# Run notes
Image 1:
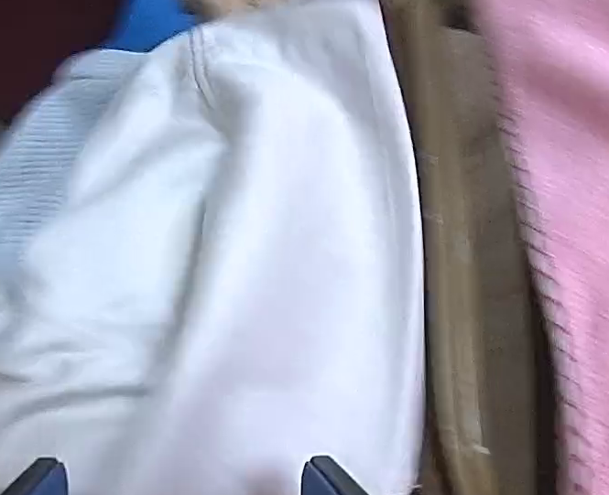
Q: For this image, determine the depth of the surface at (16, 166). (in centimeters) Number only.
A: 28.6
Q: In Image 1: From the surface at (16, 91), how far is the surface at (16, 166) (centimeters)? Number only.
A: 27.0
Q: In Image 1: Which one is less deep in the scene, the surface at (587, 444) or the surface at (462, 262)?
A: surface at (587, 444)
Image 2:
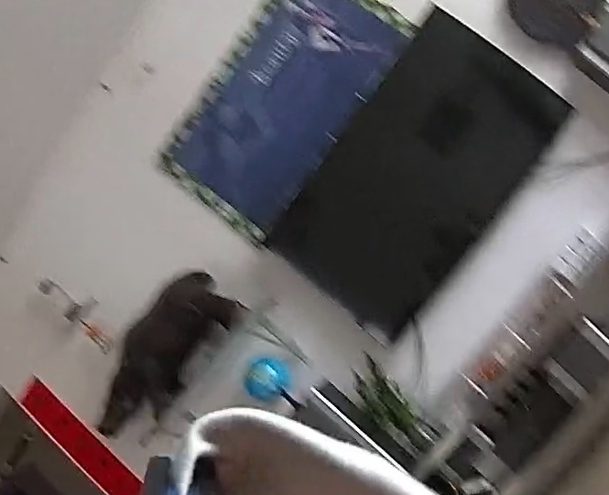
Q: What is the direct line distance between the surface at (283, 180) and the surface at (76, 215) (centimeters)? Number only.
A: 98.0
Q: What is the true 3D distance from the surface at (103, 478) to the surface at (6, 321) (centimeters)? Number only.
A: 90.1
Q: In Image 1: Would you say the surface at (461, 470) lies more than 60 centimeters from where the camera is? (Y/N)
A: N
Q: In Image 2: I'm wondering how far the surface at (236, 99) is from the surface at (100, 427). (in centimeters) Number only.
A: 149.9
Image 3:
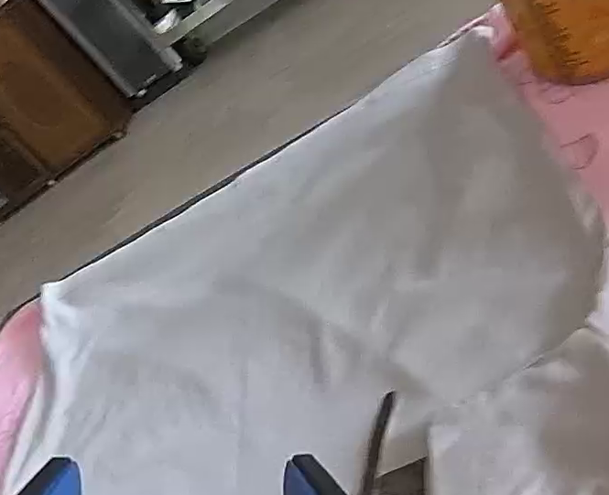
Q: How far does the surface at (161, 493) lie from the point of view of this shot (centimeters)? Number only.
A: 33.0
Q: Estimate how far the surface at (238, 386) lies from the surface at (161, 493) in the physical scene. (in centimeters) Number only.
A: 7.1
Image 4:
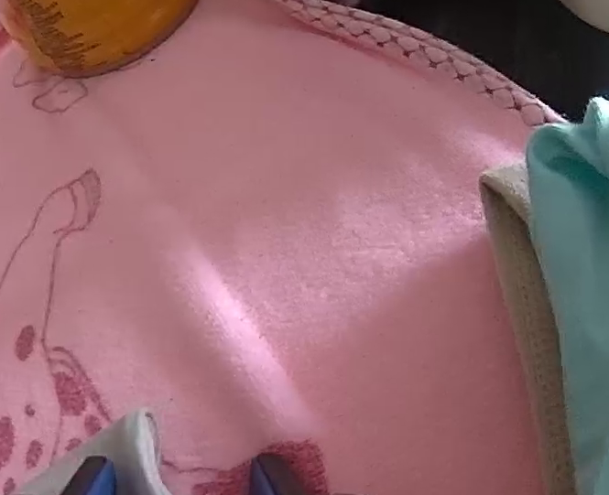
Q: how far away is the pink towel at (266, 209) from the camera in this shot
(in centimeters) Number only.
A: 18.8
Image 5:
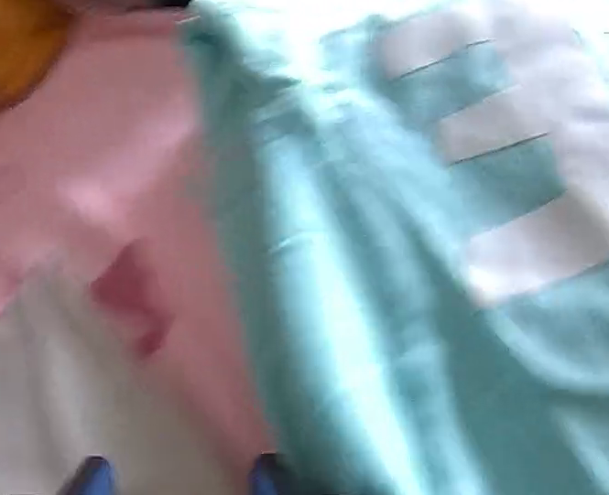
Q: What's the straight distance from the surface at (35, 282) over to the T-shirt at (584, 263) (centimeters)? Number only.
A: 23.9
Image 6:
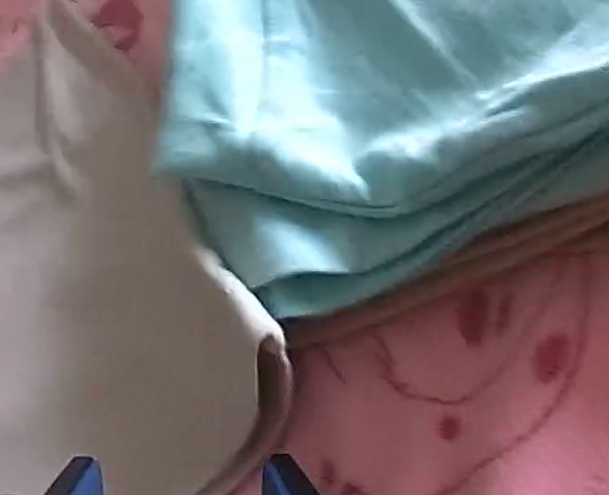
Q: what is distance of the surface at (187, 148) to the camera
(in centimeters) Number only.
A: 15.7
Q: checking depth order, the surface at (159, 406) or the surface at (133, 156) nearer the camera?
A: surface at (159, 406)
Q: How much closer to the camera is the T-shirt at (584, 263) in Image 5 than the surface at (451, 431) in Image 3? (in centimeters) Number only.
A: 11.7
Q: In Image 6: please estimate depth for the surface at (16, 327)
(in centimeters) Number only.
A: 24.1
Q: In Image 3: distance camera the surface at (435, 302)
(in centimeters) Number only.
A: 32.0
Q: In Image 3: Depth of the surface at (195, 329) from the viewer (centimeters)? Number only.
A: 43.0
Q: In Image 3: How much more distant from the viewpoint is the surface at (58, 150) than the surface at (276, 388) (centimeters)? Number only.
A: 192.0
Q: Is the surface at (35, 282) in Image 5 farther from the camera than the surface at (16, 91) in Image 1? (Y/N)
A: N
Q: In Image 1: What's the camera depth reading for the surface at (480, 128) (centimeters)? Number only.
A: 30.4
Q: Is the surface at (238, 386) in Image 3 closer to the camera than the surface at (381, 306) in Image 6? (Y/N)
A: N
